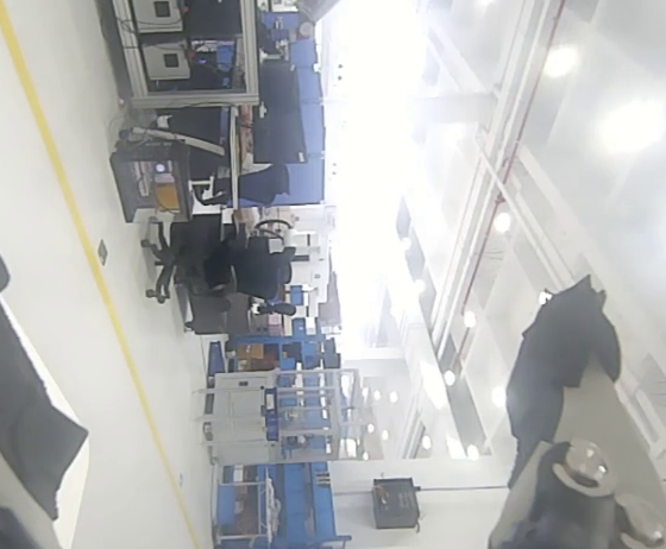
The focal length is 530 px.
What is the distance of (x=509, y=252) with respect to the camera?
6554 millimetres

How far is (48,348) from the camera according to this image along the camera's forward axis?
2.157 m

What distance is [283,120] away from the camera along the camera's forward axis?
3556mm

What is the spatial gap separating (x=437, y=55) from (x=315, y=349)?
377.8cm

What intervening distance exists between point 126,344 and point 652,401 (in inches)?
187.43

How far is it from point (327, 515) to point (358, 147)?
419.2 centimetres

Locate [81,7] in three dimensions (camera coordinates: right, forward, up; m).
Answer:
(-1.308, 2.616, 1.372)

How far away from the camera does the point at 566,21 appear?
522.2cm

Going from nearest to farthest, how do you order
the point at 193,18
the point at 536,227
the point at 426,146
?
the point at 193,18 < the point at 536,227 < the point at 426,146

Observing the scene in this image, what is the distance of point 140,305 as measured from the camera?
3495 millimetres

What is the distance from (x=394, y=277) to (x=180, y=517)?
3703 mm

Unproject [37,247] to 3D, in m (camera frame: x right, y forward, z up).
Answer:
(-1.252, 2.108, 0.113)

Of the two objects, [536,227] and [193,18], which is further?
[536,227]

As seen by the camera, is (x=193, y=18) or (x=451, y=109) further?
(x=451, y=109)

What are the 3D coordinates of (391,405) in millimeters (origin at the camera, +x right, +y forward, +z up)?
(713, 6984, -1713)

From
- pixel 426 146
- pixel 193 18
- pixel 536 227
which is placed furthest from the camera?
pixel 426 146

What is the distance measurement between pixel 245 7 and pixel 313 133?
3.042 ft

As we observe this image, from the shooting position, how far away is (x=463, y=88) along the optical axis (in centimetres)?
635.1

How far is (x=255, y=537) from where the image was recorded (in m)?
5.652

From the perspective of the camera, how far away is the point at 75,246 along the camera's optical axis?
98.06 inches

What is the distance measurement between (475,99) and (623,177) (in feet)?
6.394

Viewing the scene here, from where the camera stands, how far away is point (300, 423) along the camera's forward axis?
6.034m

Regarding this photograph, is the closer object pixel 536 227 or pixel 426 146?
pixel 536 227
